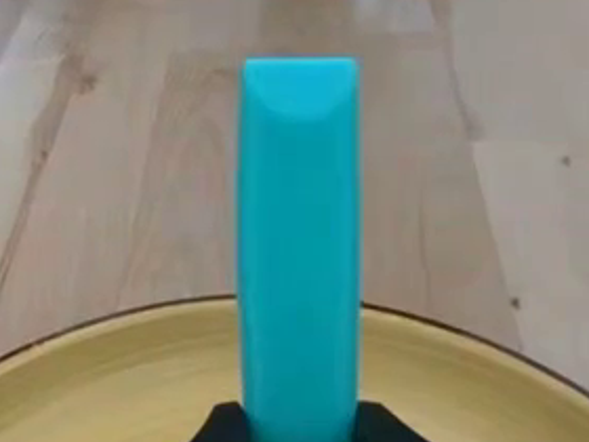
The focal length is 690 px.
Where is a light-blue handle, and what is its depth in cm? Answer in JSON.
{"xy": [297, 125], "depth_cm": 9.8}
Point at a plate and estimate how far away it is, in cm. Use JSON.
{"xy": [87, 407], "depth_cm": 21.1}
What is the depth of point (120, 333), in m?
0.212
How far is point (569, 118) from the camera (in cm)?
29.4
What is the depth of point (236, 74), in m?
0.334
